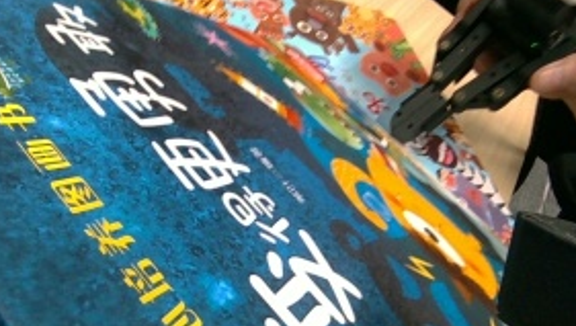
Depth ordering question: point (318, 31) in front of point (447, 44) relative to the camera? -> Nope
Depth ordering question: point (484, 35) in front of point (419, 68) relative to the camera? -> Yep
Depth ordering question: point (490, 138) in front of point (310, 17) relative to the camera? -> Nope
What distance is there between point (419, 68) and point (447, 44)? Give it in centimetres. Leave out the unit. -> 9.7
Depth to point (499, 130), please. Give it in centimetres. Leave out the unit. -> 47.3
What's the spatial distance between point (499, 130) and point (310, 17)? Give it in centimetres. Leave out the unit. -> 23.1
